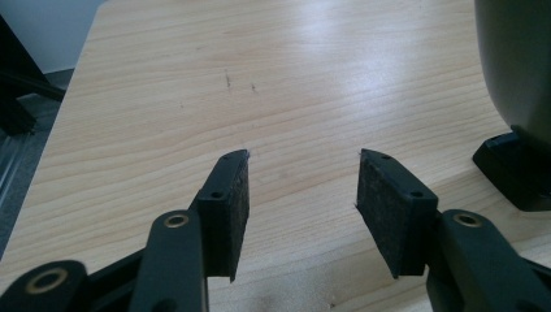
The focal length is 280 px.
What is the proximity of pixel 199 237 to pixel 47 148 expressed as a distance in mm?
220

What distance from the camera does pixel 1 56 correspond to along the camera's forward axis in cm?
102.9

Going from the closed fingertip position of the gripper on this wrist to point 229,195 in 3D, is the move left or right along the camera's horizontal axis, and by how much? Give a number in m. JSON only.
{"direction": "left", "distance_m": 0.022}

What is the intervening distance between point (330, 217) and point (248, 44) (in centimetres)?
21.9

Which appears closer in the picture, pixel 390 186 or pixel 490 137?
pixel 390 186

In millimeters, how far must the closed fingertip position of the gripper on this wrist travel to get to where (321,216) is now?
60

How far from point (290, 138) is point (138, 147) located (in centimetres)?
11.4

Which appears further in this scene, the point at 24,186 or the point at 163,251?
the point at 24,186

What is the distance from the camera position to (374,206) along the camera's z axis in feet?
0.307

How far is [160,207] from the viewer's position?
0.174 metres

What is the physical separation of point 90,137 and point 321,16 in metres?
0.282

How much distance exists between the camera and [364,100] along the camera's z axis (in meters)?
0.231

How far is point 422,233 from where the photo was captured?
0.074 metres

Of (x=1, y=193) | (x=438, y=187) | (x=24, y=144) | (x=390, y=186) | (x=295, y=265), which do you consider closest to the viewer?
(x=390, y=186)

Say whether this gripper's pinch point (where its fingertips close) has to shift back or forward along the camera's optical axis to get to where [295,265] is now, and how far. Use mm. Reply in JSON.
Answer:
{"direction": "forward", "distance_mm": 32}

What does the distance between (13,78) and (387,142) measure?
1380 mm

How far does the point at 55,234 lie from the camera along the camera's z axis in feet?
0.543

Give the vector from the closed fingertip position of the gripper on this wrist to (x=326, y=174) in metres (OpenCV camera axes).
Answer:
(0.023, 0.005, 0.070)

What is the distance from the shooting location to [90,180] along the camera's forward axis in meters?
0.192

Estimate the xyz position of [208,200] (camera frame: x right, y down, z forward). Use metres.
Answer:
(-0.018, 0.012, 0.074)

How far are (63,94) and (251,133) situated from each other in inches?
51.11

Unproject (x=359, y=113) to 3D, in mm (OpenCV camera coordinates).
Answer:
(65, -33, 221)

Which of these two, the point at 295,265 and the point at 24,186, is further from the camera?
the point at 24,186

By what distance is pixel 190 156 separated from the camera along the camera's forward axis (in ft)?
0.659

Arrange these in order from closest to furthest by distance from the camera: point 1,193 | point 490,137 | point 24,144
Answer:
point 490,137, point 1,193, point 24,144

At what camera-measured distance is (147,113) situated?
0.773 ft

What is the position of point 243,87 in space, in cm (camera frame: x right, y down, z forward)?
(-2.9, -6.1, 25.2)
